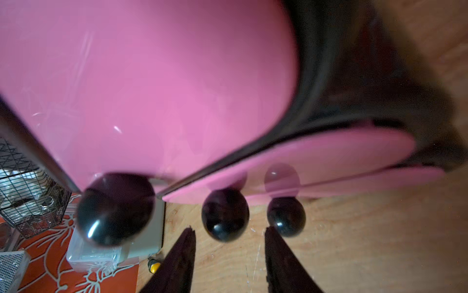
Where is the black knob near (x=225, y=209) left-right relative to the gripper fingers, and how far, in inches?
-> Left: 0.1 in
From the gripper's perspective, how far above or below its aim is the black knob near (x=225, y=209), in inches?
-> Up: 0.6 in
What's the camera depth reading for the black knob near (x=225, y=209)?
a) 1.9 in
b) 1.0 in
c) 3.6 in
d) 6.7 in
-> c) 3.6 in
